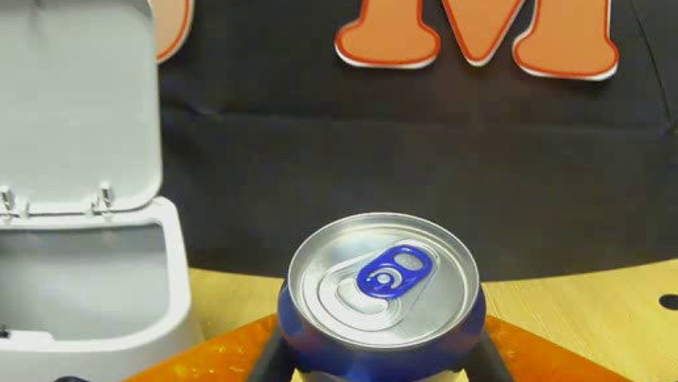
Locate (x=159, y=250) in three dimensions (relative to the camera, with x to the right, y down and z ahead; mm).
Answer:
(-173, 70, 379)

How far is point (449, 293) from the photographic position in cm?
11.1

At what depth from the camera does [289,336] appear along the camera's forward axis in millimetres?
120

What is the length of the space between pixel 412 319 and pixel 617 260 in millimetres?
709

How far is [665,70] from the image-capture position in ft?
1.463

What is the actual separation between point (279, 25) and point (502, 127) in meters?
0.322

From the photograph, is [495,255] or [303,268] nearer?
[303,268]

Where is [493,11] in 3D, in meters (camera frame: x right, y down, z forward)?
(0.183, -0.236, 0.427)

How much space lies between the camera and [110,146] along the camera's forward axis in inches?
13.03

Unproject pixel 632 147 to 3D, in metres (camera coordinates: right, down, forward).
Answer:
(0.435, -0.054, 0.512)

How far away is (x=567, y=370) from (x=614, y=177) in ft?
1.880

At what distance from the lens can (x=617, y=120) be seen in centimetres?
49.2

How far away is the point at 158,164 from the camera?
0.356m

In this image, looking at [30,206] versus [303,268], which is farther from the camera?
[30,206]

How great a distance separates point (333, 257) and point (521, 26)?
451mm

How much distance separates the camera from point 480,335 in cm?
11.5

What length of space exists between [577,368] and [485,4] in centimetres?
46.2

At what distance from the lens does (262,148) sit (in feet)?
1.807

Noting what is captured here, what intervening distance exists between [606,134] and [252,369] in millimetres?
581

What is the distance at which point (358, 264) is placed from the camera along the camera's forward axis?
0.391 feet

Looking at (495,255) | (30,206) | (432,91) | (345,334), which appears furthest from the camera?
(495,255)

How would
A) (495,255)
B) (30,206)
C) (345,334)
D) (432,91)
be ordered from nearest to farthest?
(345,334), (30,206), (432,91), (495,255)

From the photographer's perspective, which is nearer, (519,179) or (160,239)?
(160,239)
